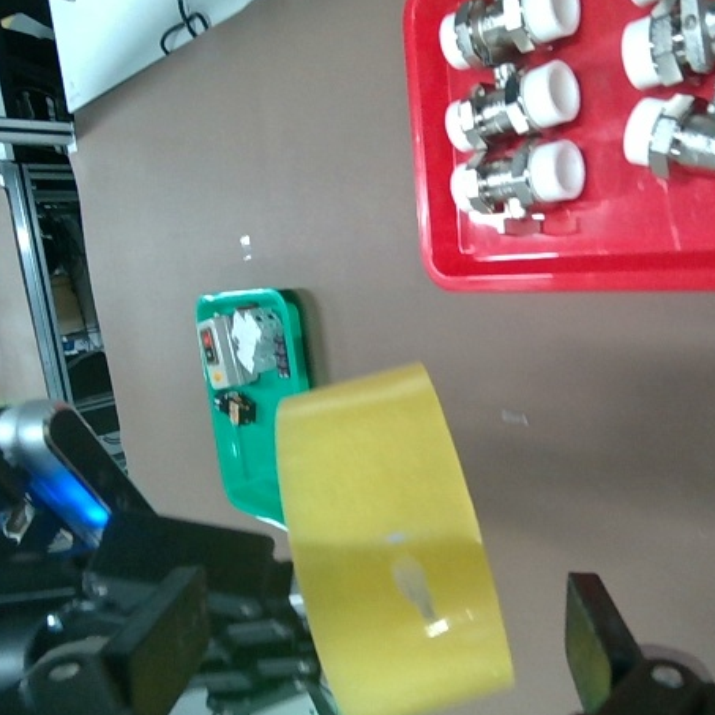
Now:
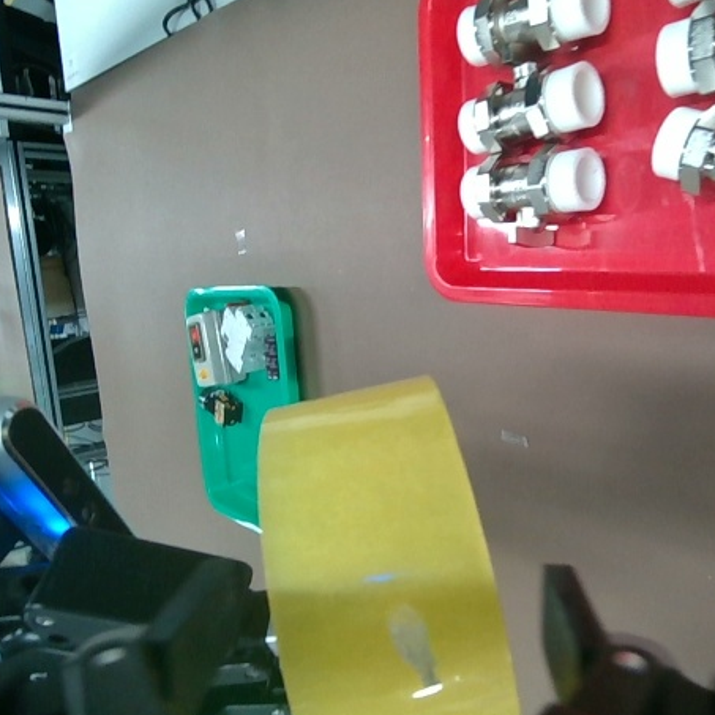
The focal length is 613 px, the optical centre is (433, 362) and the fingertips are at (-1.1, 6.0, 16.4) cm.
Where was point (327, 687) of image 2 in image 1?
[343, 624]
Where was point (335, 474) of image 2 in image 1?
[342, 450]
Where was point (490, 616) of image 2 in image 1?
[478, 563]
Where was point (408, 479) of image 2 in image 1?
[404, 451]
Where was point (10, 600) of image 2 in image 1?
[64, 576]
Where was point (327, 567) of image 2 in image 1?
[339, 526]
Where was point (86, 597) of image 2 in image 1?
[135, 568]
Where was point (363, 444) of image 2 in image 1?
[365, 423]
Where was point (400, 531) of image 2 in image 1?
[399, 495]
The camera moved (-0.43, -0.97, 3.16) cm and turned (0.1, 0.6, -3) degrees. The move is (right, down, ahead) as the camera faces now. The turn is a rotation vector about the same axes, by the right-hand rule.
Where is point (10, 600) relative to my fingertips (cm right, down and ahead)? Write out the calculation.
Match in image 1: (64, 576)
Lens distortion: small
Corrected for the turn = (64, 576) rotated by (-0.1, -0.6, 3) degrees = (44, 559)
Disparity in y = 559 - 600 = -41 px
Pixels from centre = 559 - 362 = 197 px
Depth = (focal length * move down - pixels from centre * move ahead) / disparity = (613 * (-0.97) - 197 * 3.16) / (-41) = (-594.61 - 622.52) / (-41) = -1217.13 / (-41) = 29.7 cm
Right of the camera ~ -20.7 cm
Down from the camera ~ 11.7 cm
From the fingertips = (right, down, depth) - fingertips = (-20.7, 11.7, 29.7) - (-1.1, 6.0, 16.4) = (-19.6, 5.7, 13.3) cm
Between the fingers? no
